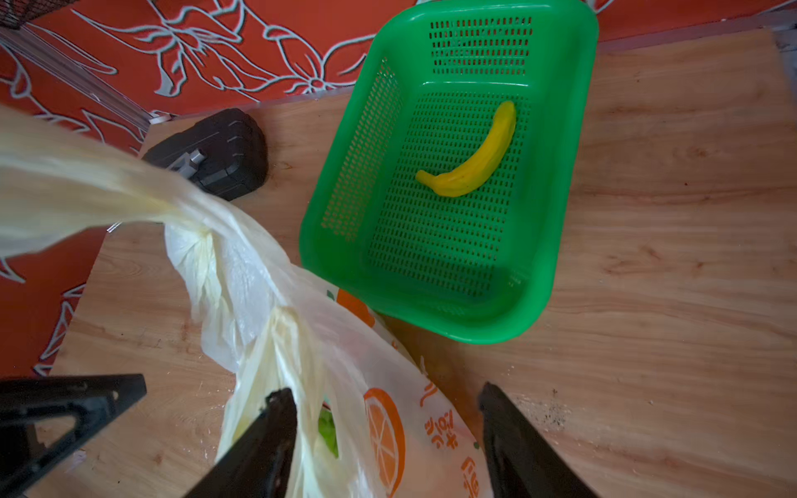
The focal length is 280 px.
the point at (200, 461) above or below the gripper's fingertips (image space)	below
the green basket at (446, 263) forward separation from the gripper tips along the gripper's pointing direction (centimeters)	25
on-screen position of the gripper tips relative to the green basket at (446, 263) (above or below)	below
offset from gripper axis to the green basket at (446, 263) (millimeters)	right: 77, down: 98
